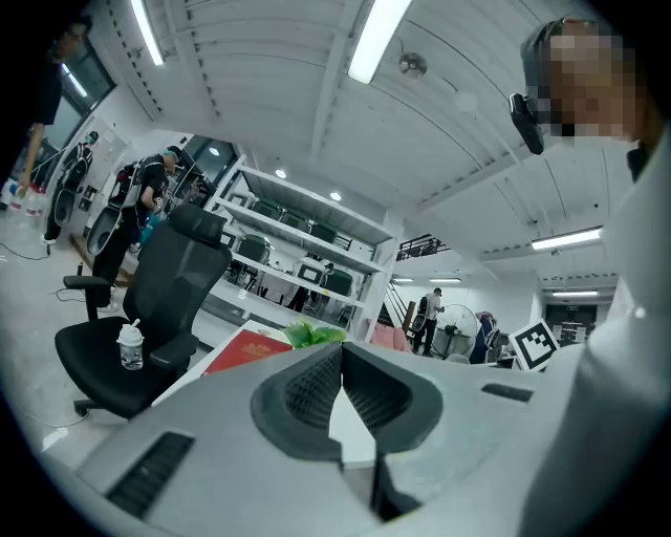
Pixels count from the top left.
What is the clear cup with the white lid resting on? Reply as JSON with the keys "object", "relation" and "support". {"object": "clear cup with white lid", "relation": "on", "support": "seat of the chair"}
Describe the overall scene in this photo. This is a wide fisheye view of a bright indoor workspace with a white ceiling, long strip lights and metal shelving. Several people are standing around the room, some wearing gear on their backs. The gripper's dark jaws are in the foreground.
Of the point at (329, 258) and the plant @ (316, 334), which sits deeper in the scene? That would be the point at (329, 258).
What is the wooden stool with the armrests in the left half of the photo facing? It isn't a wooden stool; the seat with armrests there is a black office chair.
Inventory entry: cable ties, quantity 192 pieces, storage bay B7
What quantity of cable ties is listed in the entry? 192 pieces
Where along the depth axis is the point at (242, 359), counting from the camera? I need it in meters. Around 0.29 m.
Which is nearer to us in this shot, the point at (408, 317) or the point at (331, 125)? The point at (331, 125) is nearer.
